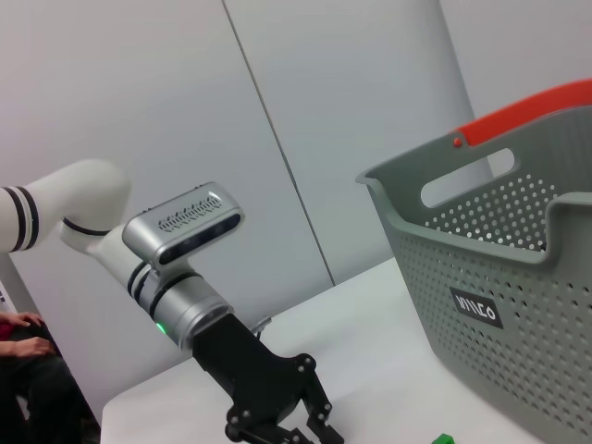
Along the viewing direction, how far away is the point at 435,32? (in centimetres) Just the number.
87.0
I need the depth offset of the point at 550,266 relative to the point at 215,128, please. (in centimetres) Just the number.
-51.0
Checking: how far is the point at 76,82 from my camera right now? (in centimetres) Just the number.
75.0
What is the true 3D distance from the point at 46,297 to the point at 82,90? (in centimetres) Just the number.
28.7
